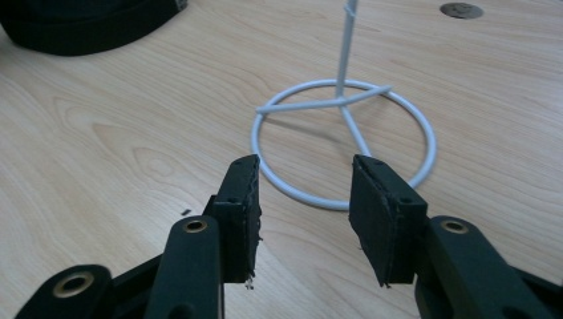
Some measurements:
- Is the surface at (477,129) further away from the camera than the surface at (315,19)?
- No
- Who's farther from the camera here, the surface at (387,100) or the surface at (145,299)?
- Between the surface at (387,100) and the surface at (145,299), the object deeper in the scene is the surface at (387,100).
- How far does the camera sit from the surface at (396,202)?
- From the viewpoint of this photo, the surface at (396,202) is 7.1 cm away.
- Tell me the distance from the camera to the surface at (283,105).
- The depth at the surface at (283,105) is 22.6 cm.
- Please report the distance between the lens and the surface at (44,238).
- The surface at (44,238) lies at roughly 17.7 cm from the camera.
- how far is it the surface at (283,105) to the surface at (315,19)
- The distance separating the surface at (283,105) and the surface at (315,19) is roughly 19.3 cm.
